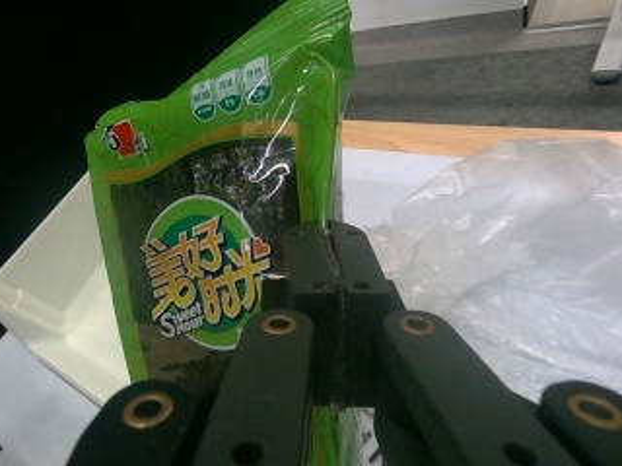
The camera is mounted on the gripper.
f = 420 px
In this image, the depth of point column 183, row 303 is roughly 14cm.
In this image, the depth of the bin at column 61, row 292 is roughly 42cm.
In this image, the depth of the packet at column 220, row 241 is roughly 13cm.
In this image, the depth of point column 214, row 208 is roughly 13cm.
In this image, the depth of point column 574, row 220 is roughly 24cm.
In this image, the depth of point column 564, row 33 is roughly 141cm.
